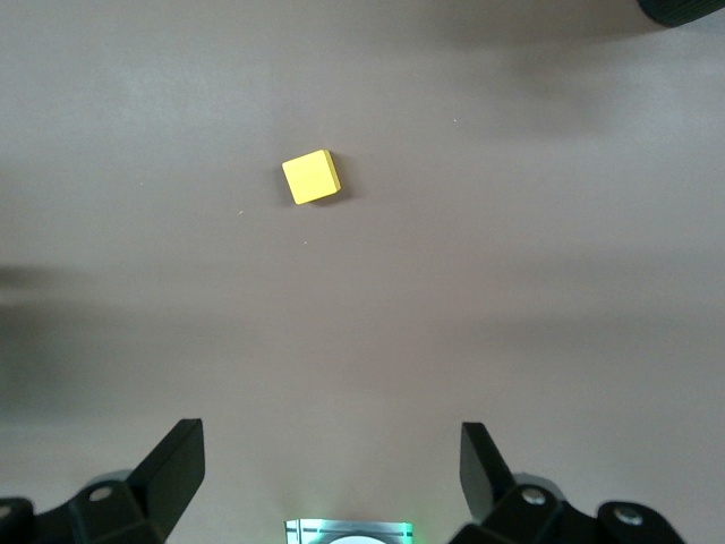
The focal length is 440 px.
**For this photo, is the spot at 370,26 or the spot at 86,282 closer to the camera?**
The spot at 370,26

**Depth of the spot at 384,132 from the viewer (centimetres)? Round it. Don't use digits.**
Fifty-two centimetres

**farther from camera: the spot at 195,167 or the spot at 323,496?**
The spot at 323,496

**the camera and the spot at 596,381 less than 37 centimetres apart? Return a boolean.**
False

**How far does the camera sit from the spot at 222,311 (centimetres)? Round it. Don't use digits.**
Fifty-nine centimetres

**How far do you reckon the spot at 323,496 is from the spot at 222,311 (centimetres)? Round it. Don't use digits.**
Thirty-two centimetres

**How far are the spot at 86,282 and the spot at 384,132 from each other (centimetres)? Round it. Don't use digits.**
Forty-four centimetres

